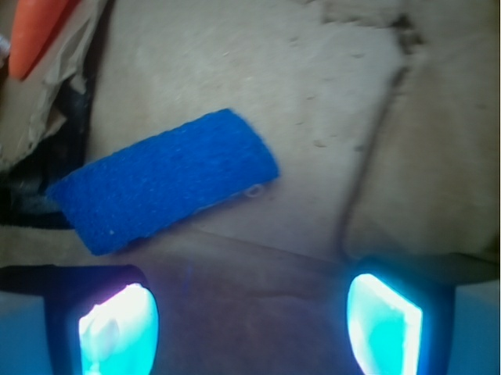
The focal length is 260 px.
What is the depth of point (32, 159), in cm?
8.9
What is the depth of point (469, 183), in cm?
8.4
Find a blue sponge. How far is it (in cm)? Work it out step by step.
Location: (164, 181)
Opposite edges: (68, 222), (259, 137)
Apparent size = sqrt((259 - 68)^2 + (222 - 137)^2) = 209 px
Actual size ≈ 6.6 cm
Depth = focal length * actual size / apparent size = 260 * 6.6 / 209 = 8.2 cm
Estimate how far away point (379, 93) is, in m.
0.086
